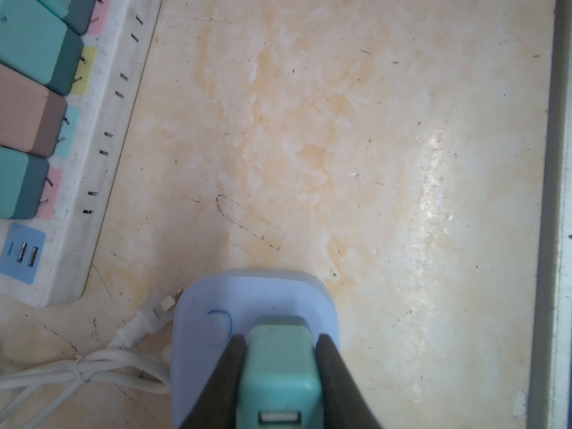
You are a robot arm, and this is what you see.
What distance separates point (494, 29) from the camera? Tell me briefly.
Close to 15.6 centimetres.
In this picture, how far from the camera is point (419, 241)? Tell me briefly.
Somewhere near 15.3 centimetres.
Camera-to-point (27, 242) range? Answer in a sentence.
It's roughly 16.2 centimetres from the lens.
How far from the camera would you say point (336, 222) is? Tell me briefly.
Somewhere near 16.2 centimetres.
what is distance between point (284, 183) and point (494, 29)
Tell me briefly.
Roughly 16.3 centimetres.
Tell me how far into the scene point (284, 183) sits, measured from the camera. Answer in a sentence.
I'd say 16.9 centimetres.
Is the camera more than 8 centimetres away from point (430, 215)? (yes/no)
yes
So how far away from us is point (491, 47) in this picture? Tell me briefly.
Somewhere near 15.5 centimetres.
